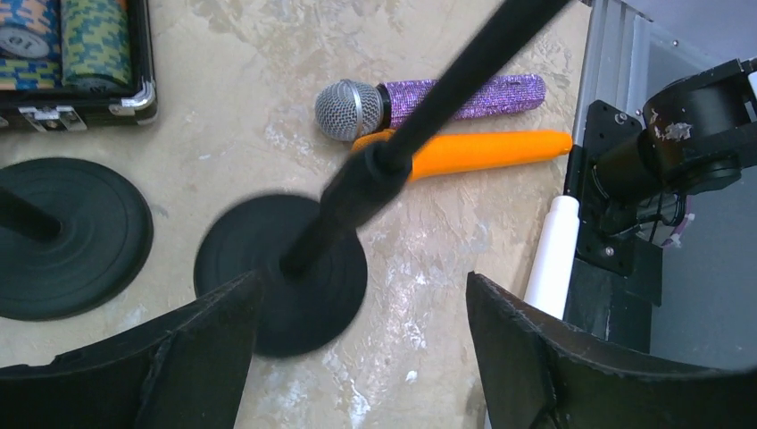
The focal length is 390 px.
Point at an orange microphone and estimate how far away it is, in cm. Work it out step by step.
Location: (455, 152)
Opposite edges: (487, 133), (492, 167)
Size in pixels = sqrt((492 - 487)^2 + (167 - 133)^2) = 34 px
Actual size: about 3.1 cm
Depth = focal length * actual size / size in pixels = 390 * 3.1 / 34 = 35.6 cm
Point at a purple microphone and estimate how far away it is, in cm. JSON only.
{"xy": [358, 107], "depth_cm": 30.3}
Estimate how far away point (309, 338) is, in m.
0.266
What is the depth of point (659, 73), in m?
0.509
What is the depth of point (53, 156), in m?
0.271
